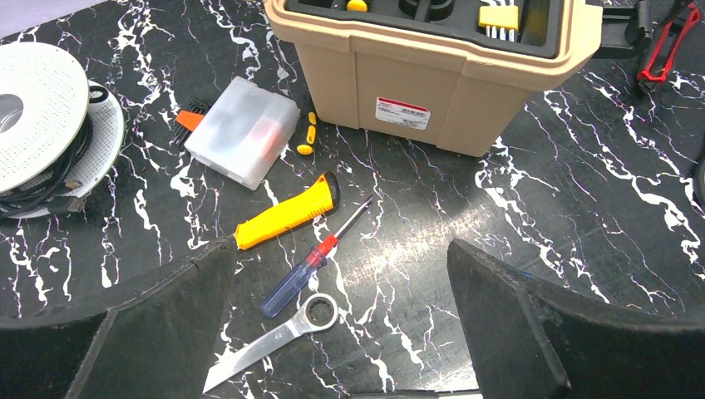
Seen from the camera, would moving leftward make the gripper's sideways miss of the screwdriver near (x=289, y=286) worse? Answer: No.
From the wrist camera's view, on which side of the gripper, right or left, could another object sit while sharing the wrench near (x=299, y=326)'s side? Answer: Left.
